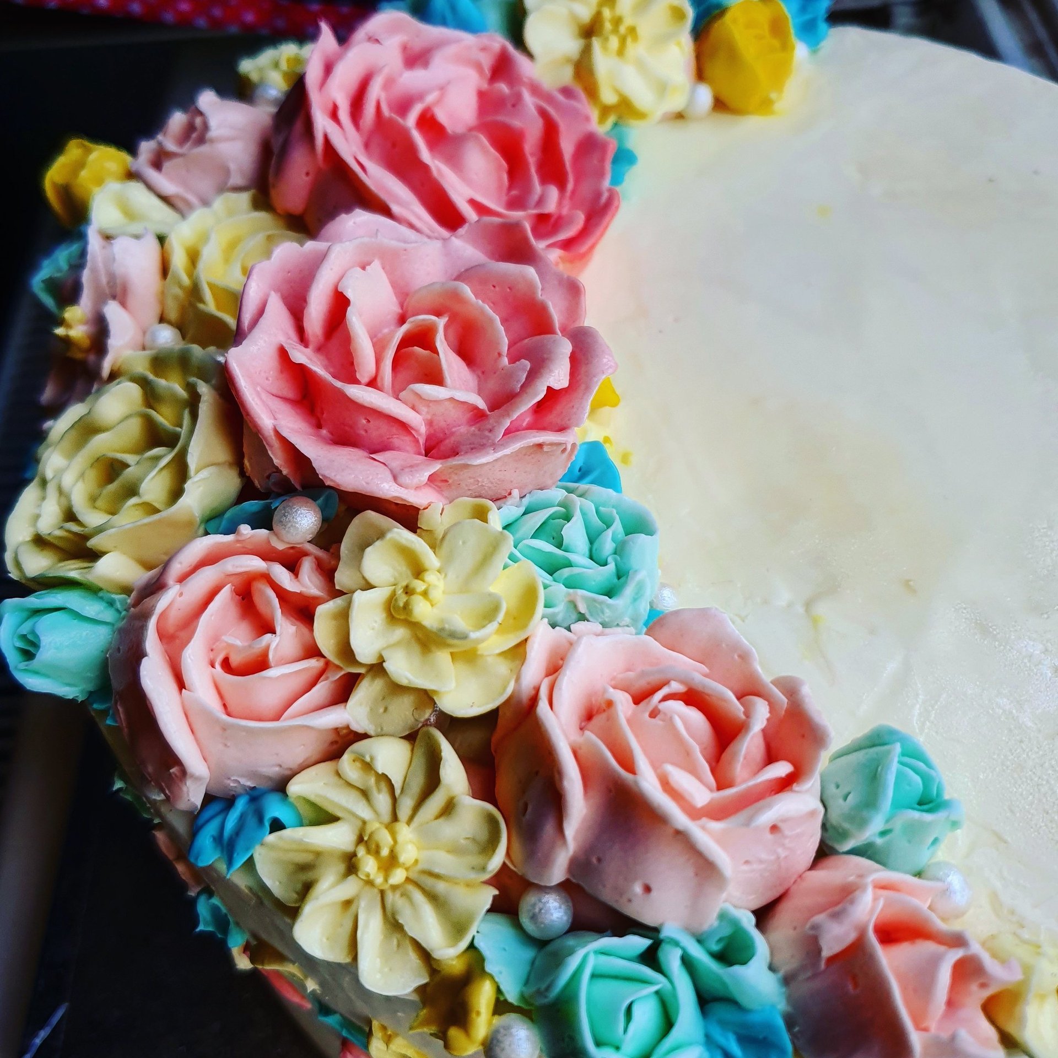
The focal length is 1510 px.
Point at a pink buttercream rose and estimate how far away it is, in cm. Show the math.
Location: (414, 362)
Edges: (226, 362), (614, 365)
Apparent size = sqrt((614 - 226)^2 + (365 - 362)^2) = 388 px
Real size: about 5.9 cm
Distance = focal length * real size / apparent size = 1510 * 5.9 / 388 = 23.0 cm
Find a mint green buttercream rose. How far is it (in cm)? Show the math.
Location: (586, 554)
Edges: (523, 496), (648, 608)
Apparent size = sqrt((648 - 523)^2 + (608 - 496)^2) = 168 px
Real size: about 2.6 cm
Distance = focal length * real size / apparent size = 1510 * 2.6 / 168 = 23.4 cm
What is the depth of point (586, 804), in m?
0.204
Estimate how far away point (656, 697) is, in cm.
20.9
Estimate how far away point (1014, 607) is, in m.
0.250
